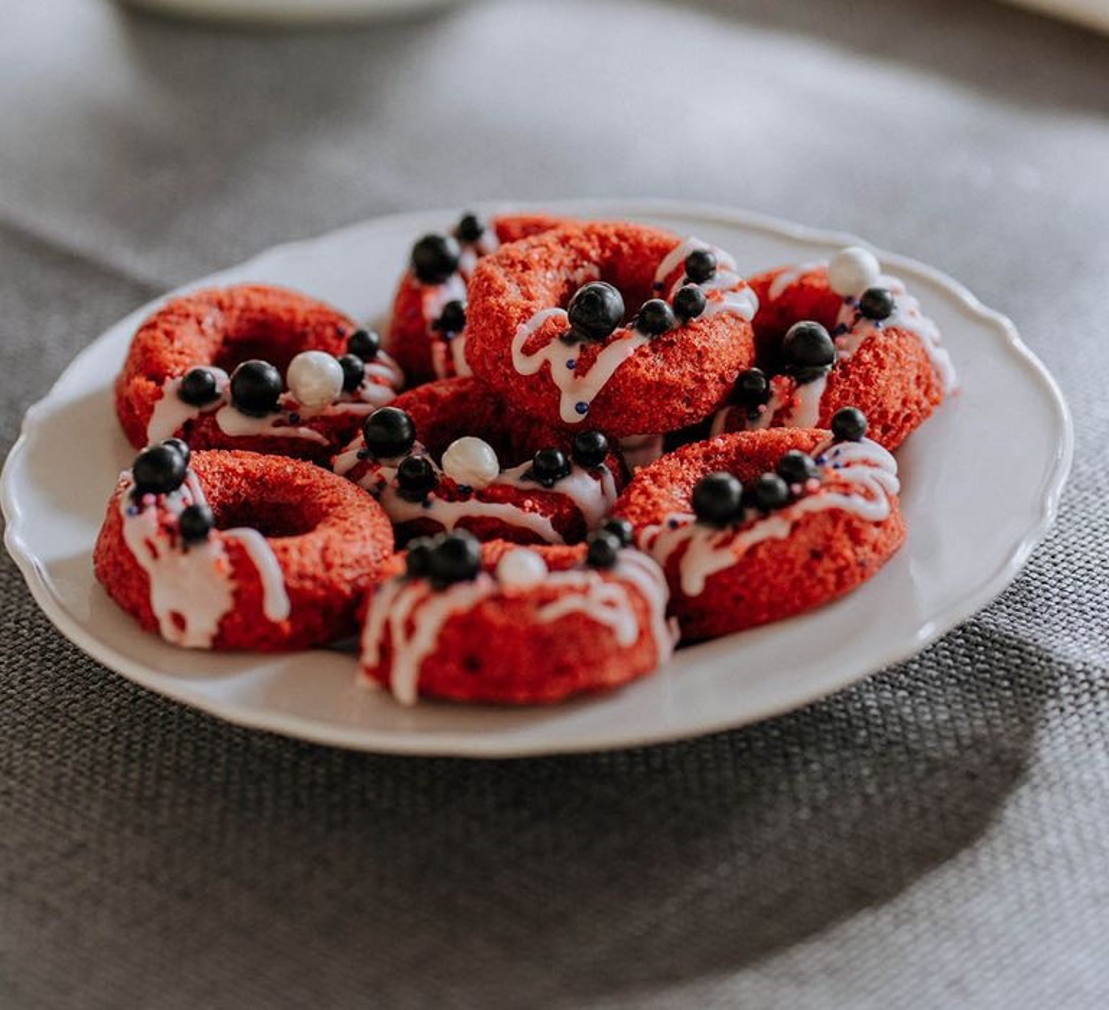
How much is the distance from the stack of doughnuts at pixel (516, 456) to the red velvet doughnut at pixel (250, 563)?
9.5cm
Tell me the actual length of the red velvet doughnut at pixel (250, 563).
6.9cm
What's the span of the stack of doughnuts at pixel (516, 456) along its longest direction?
20.8cm
